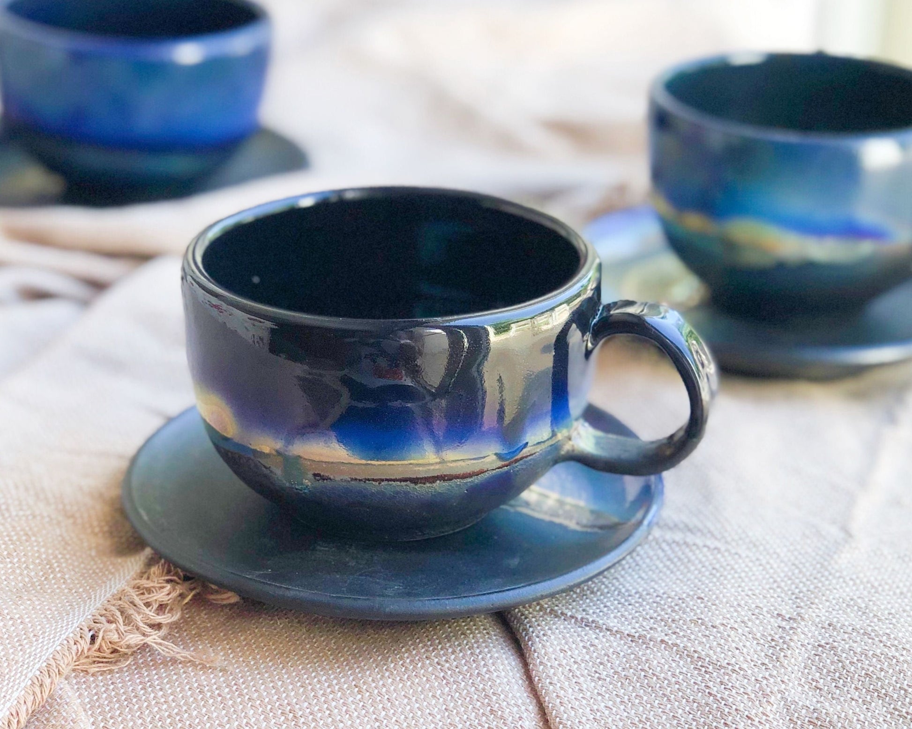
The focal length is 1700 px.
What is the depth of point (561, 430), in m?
0.426
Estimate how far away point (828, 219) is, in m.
0.535
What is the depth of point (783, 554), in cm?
45.6
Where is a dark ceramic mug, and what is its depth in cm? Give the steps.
Position in the image: (412, 356)
Edges: (190, 334), (711, 385)
Span in the image = sqrt((711 - 190)^2 + (385 - 334)^2) = 523 px
Actual span: about 12.7 cm
Depth = focal length * actual span / span in the image = 1700 * 12.7 / 523 = 41.3 cm
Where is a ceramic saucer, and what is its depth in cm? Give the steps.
Position in the image: (382, 571)
Edges: (130, 520), (630, 549)
Span in the image = sqrt((630 - 130)^2 + (549 - 520)^2) = 501 px
Actual span: about 12.5 cm
Depth = focal length * actual span / span in the image = 1700 * 12.5 / 501 = 42.4 cm
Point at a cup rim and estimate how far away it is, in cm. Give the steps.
Position in the image: (372, 324)
Edges: (186, 259), (598, 270)
Span in the image = sqrt((598 - 186)^2 + (270 - 259)^2) = 412 px
Actual span: about 10.1 cm
Depth = focal length * actual span / span in the image = 1700 * 10.1 / 412 = 41.7 cm
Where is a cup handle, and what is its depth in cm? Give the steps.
Position in the image: (686, 366)
Edges: (627, 474), (668, 308)
Span in the image = sqrt((668 - 627)^2 + (474 - 308)^2) = 171 px
Actual span: about 4.3 cm
Depth = focal length * actual span / span in the image = 1700 * 4.3 / 171 = 42.7 cm
